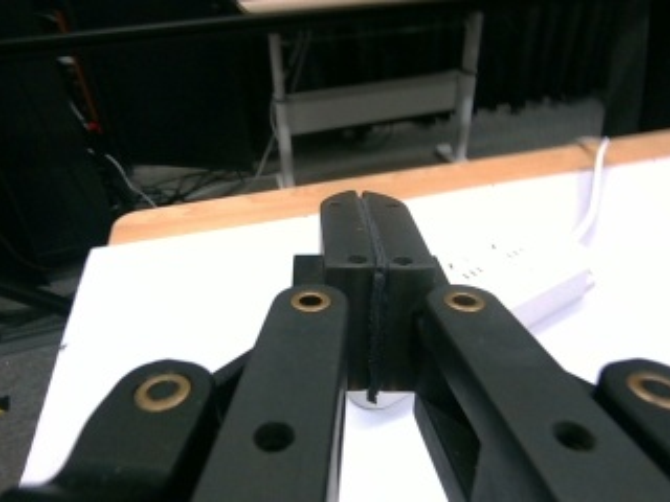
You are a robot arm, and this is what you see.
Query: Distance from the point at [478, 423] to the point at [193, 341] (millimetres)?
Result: About 291 mm.
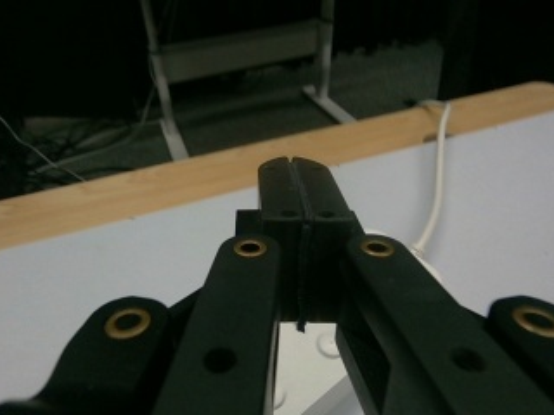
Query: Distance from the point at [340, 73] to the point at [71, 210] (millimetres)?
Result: About 2344 mm.
